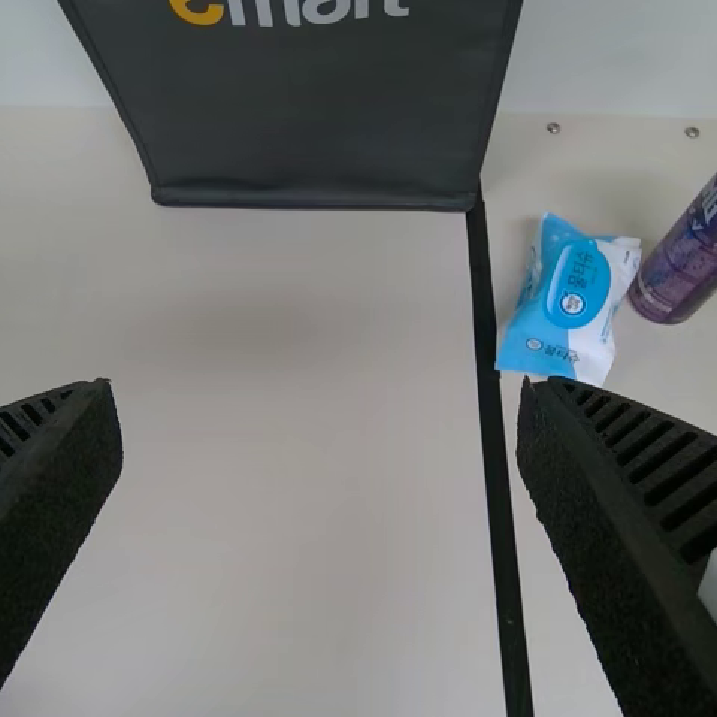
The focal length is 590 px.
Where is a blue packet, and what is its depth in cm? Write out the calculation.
Pixel: (559, 335)
Endpoints: (521, 291), (613, 317)
Apparent size = √((613 - 521)² + (317 - 291)²) = 96 px
Real size ≈ 7.3 cm
Depth = focal length · real size / apparent size = 590 · 7.3 / 96 = 44.9 cm
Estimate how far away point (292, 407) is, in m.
0.456
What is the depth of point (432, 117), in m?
0.450
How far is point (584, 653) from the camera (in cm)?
38.4
